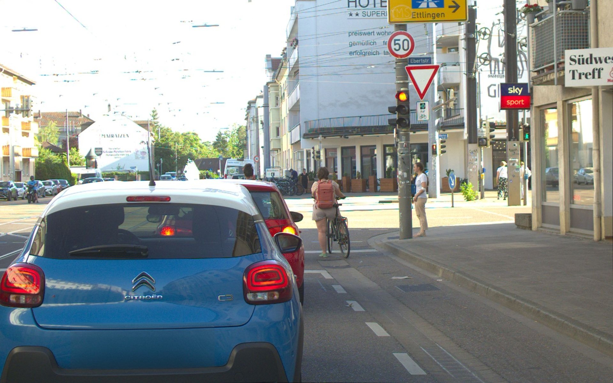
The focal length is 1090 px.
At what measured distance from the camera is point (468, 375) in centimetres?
854

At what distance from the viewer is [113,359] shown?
5497 mm

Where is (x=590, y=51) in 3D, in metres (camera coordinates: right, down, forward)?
(4.98, -2.36, 19.05)

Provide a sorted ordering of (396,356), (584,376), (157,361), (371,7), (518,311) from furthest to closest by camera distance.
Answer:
(371,7) > (518,311) > (396,356) > (584,376) > (157,361)

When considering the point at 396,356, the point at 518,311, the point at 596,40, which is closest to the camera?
the point at 396,356

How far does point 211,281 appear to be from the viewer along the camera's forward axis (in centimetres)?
566

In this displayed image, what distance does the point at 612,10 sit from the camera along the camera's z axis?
18.7m

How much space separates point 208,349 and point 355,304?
24.7 ft

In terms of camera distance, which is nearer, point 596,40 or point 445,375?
point 445,375

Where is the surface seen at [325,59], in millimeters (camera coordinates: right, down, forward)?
(1394, -8613, 74066)

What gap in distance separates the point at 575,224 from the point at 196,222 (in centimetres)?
1630

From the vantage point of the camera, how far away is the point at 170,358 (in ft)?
18.1

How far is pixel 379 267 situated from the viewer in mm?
18018

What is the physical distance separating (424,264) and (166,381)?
12.9 meters

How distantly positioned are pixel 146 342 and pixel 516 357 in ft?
15.0

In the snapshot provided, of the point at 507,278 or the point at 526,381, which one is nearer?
the point at 526,381

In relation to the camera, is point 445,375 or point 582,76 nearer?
point 445,375

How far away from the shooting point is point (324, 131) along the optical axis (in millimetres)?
73901

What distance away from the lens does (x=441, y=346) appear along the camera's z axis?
9.89 meters

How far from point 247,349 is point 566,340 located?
5.08 meters

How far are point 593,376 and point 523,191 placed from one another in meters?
31.2

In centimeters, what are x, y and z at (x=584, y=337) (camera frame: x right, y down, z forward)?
(247, 131, 965)

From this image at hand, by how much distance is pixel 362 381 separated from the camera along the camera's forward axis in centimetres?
818
